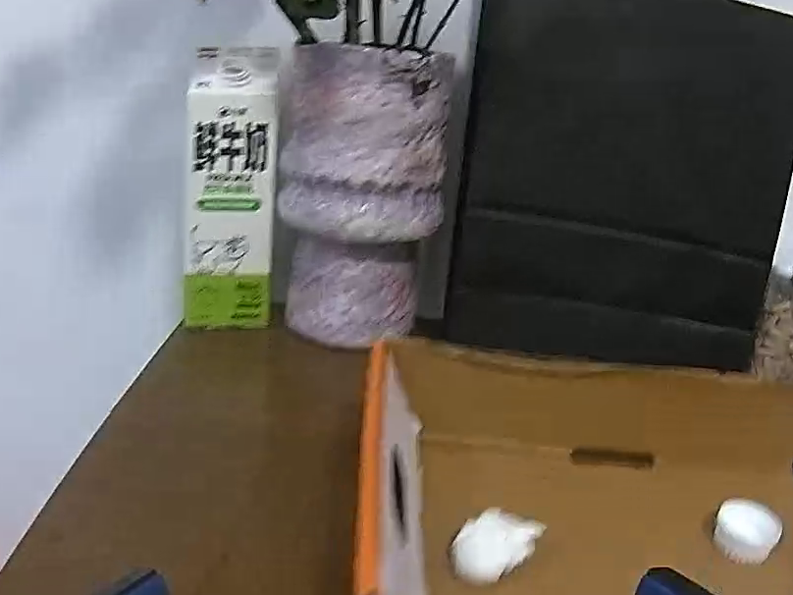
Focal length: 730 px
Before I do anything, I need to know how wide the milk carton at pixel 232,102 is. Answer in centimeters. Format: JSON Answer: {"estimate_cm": 7.1}
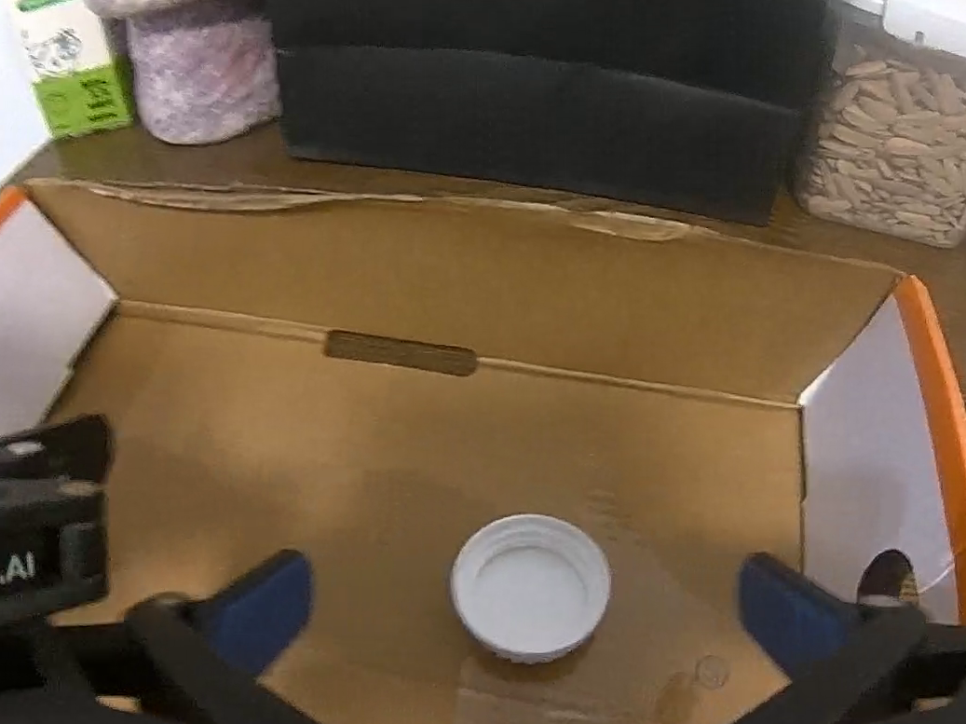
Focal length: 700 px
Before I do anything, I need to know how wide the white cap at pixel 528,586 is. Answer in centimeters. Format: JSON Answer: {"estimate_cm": 4.3}
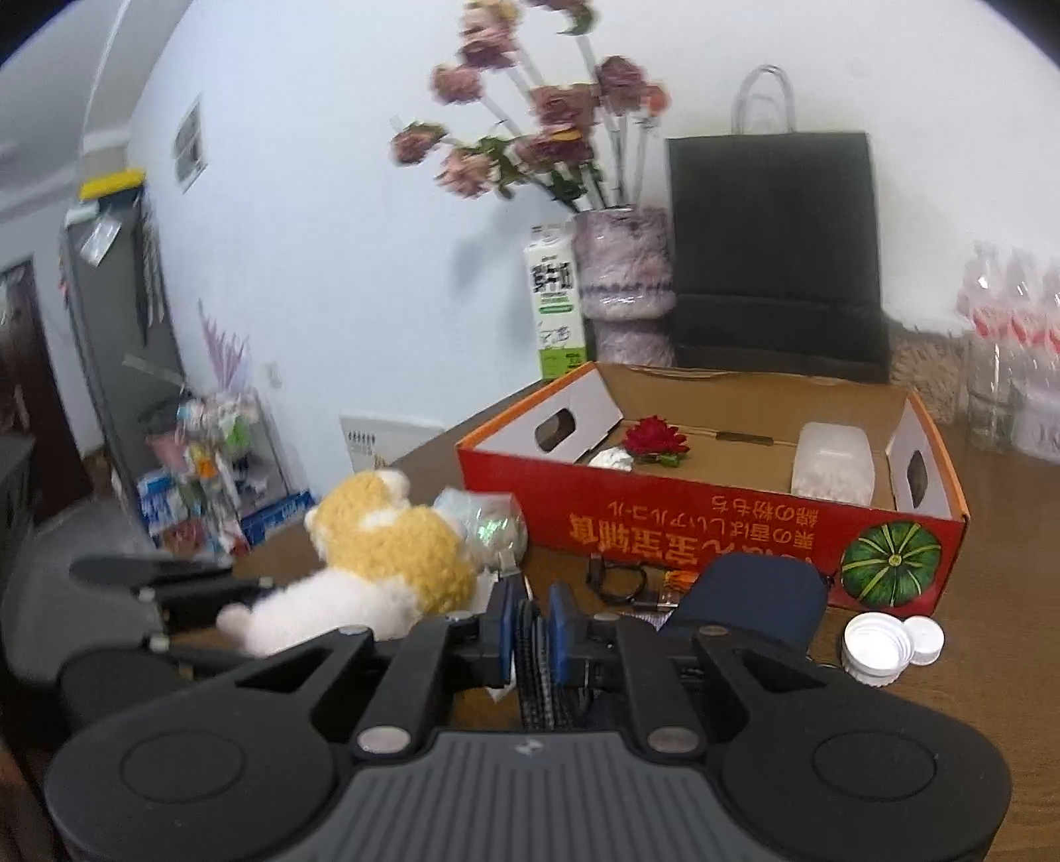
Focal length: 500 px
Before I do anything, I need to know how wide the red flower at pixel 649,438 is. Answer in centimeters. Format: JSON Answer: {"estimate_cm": 3.7}
